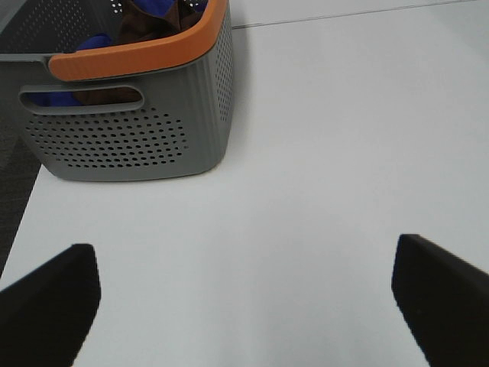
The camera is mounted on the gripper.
<question>How far across, left or right, is the grey basket @ (170, 134) from the jaws?
(A) left by 74 mm
(B) right by 74 mm</question>
<answer>(A) left by 74 mm</answer>
<question>Along the gripper's pointing direction, would the grey basket @ (170, 134) lie beyond a 150 mm advance?
(A) No
(B) Yes</question>
<answer>(B) Yes</answer>
